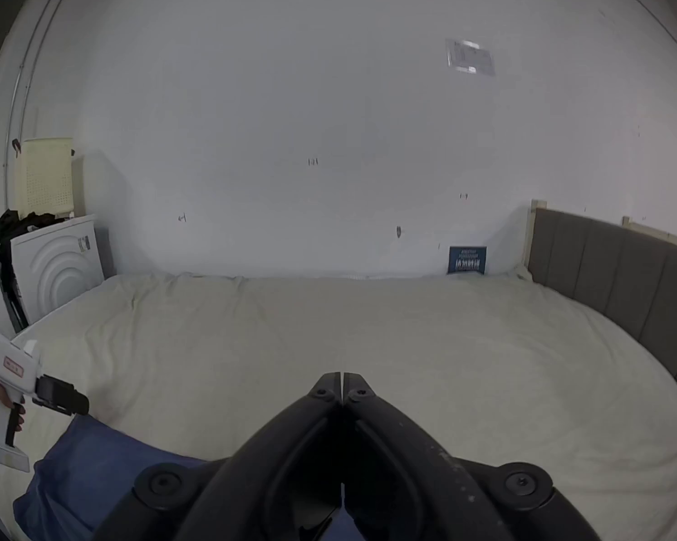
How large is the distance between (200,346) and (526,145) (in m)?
1.40

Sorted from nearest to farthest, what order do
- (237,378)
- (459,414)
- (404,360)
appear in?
(459,414)
(237,378)
(404,360)

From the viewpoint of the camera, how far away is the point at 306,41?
78.5cm

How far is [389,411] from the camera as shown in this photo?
77mm

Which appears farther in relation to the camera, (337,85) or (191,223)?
(191,223)

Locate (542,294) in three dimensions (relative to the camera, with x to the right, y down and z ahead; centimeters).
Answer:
(71.0, 8.9, 71.0)

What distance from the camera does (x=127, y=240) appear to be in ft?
3.68

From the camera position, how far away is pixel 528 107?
2.570 ft

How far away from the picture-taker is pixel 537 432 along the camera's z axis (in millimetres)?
273

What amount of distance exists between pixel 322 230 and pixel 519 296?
0.78 metres

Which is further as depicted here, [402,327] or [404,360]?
[402,327]

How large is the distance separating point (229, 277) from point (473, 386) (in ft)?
3.11

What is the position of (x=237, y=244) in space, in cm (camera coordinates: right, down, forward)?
(-44.4, -11.4, 107.4)

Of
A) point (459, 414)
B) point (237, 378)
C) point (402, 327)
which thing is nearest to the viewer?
point (459, 414)

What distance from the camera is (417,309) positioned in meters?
0.72

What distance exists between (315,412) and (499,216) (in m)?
1.16

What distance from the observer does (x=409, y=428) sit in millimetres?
67

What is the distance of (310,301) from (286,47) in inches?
40.85

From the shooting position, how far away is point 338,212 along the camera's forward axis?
1.00m

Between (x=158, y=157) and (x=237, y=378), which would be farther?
(x=158, y=157)

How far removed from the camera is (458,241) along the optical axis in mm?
1003

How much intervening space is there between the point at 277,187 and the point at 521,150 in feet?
3.50

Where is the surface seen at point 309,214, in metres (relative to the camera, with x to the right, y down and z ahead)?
(-0.118, -0.226, 1.014)
